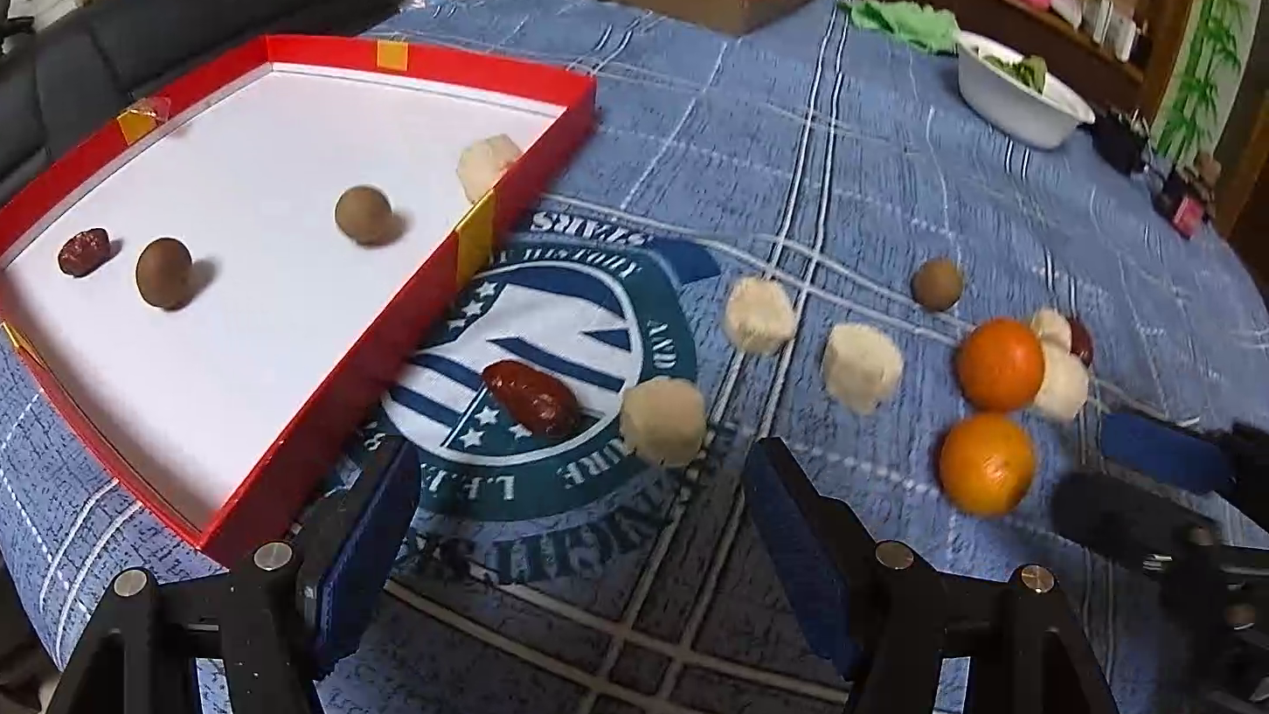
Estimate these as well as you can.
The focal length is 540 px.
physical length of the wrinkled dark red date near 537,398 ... 32 mm
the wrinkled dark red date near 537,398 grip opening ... 15 mm
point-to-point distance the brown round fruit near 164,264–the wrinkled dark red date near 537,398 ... 147 mm
